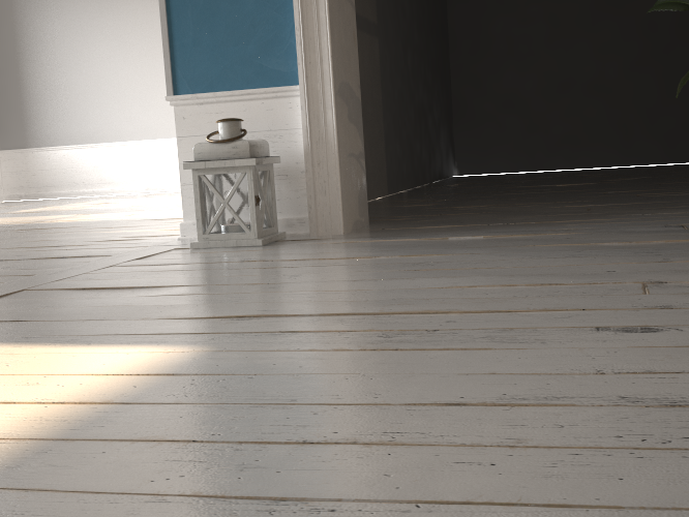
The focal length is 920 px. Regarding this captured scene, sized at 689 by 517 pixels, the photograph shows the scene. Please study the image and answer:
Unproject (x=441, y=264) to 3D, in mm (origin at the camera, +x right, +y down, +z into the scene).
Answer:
(268, 16, 2523)

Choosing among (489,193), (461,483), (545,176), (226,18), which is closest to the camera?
(461,483)

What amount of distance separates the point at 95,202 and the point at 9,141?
107 inches

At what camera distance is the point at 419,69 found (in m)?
7.70

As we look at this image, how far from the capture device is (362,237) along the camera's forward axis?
344cm

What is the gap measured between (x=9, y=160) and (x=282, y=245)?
8451 mm

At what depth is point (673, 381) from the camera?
1.19 metres

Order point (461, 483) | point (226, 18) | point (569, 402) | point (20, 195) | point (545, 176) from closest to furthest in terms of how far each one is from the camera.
point (461, 483)
point (569, 402)
point (226, 18)
point (545, 176)
point (20, 195)

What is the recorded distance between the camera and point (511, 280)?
2.11 m

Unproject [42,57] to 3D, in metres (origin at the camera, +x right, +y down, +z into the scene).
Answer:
(-3.45, -2.31, 10.57)

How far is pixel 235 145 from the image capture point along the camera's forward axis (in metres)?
3.37

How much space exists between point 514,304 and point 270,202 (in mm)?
1882

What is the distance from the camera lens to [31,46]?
34.8 feet

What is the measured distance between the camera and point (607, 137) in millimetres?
9048

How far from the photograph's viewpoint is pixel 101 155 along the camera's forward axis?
34.6ft

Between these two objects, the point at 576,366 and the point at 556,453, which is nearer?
the point at 556,453

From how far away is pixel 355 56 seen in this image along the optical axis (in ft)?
12.7

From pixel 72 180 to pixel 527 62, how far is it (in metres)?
5.31

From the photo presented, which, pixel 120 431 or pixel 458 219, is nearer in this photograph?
pixel 120 431

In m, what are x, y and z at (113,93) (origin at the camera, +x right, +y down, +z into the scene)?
(-2.61, -1.87, 10.40)

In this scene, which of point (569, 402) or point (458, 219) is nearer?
point (569, 402)

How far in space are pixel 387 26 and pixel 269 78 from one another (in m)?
3.12

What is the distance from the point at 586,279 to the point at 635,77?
7.46 metres
